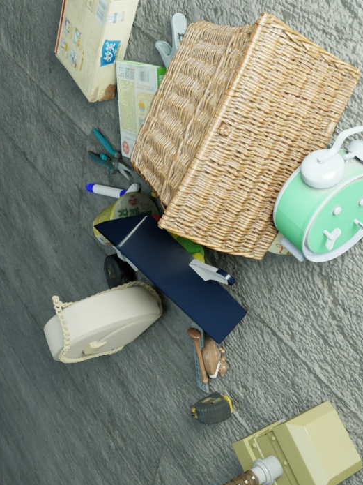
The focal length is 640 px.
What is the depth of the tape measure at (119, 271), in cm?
130.3
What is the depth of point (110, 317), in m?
1.180
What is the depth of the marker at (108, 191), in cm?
128.0
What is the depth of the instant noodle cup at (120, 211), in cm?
116.5
